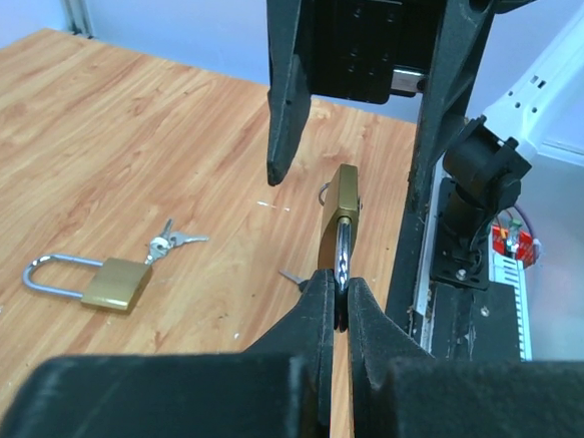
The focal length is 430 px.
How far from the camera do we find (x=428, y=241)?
1.757ft

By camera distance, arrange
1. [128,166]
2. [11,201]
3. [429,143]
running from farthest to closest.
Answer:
[128,166]
[11,201]
[429,143]

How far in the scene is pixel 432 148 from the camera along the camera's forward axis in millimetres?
152

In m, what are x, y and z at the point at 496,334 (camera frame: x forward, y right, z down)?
(0.440, 0.221, 0.125)

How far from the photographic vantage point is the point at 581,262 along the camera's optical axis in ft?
1.740

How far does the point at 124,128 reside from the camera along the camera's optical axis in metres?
0.654

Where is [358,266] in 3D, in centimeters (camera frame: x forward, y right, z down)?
(50.1, 7.8, 5.5)

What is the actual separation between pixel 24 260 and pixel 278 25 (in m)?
0.424

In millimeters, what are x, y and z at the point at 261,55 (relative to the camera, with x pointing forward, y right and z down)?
(837, -54, -308)

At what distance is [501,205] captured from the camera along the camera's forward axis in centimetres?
45.9

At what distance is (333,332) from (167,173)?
1.748ft

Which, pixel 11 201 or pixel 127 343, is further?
pixel 11 201

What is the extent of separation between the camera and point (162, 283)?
18.38 inches

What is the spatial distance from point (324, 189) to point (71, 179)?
0.314m

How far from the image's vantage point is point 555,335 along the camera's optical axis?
0.446m

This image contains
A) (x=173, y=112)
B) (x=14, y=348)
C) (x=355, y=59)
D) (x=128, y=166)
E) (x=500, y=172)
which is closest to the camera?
(x=355, y=59)

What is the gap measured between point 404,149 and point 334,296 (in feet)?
1.974

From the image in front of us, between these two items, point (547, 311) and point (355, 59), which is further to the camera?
point (547, 311)

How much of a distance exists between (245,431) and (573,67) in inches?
19.21

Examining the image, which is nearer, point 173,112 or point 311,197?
point 311,197

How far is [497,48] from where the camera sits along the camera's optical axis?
676 millimetres

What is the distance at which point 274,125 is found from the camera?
0.162 m

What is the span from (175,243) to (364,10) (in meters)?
0.373
